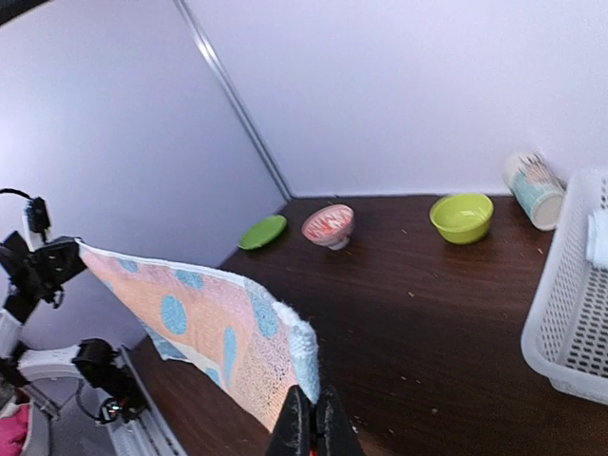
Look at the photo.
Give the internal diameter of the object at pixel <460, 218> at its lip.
Approx. 101 millimetres
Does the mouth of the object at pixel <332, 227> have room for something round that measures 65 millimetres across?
Yes
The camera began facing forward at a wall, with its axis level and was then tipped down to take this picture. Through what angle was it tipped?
Approx. 26°
